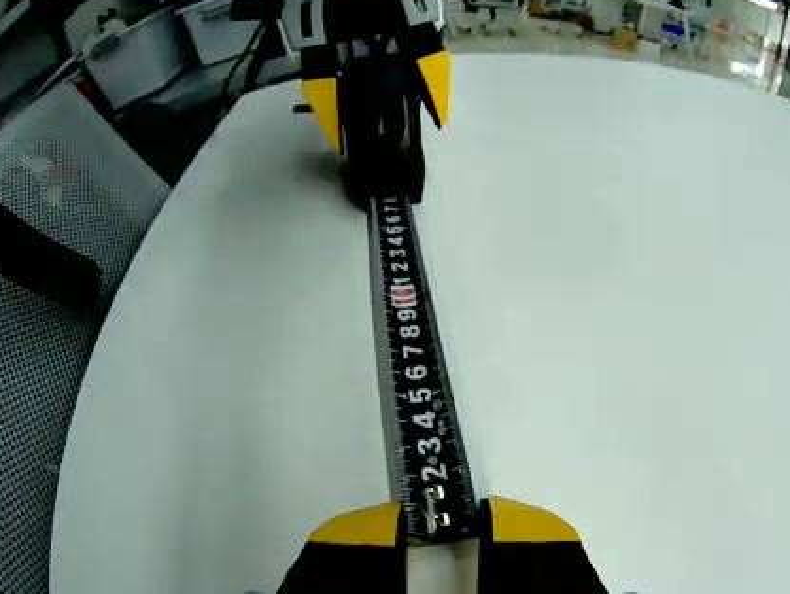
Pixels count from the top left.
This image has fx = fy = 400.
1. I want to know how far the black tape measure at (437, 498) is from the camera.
The camera is 11.8 centimeters from the black tape measure at (437, 498).
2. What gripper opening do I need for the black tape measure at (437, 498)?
Looks like 2.4 centimeters.
